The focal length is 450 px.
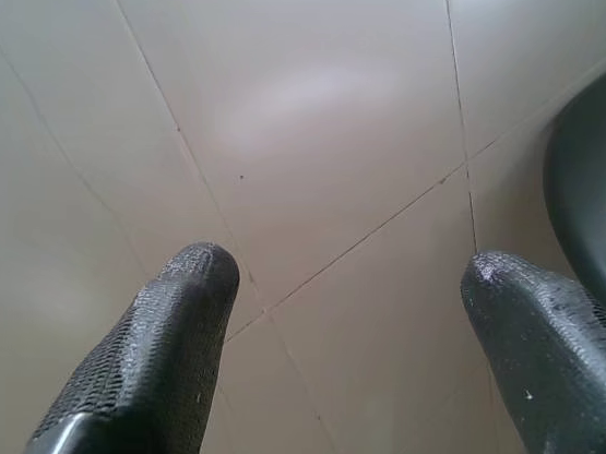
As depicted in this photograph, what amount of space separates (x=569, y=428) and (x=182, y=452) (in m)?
0.056

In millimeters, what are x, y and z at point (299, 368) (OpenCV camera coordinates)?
(-2, 101, 320)

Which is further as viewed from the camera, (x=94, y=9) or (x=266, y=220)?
(x=266, y=220)

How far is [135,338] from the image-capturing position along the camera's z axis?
6.5cm

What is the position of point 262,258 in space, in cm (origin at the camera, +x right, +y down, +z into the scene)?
(-2.4, 1.9, 26.9)

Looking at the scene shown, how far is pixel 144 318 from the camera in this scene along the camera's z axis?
0.227ft

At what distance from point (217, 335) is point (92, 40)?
0.152 meters

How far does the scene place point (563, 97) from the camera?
0.400 metres

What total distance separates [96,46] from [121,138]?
0.039 meters

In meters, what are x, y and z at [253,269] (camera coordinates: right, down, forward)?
(-0.029, 0.025, 0.268)

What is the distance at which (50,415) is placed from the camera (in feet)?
0.191

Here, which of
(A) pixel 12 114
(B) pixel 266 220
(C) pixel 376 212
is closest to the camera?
(A) pixel 12 114

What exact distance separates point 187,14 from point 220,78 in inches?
1.23

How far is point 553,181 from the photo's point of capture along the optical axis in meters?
0.332

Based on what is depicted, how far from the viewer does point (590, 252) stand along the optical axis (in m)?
0.262

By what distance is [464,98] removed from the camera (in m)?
0.329

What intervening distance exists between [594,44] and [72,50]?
44.1 cm

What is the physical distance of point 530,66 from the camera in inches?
14.08

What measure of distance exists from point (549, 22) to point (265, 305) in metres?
0.323

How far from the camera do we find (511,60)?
0.344 m

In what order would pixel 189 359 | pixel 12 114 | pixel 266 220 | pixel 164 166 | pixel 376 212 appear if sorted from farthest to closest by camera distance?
pixel 376 212 → pixel 266 220 → pixel 164 166 → pixel 12 114 → pixel 189 359

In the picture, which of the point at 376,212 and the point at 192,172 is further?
the point at 376,212

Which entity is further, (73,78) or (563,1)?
(563,1)
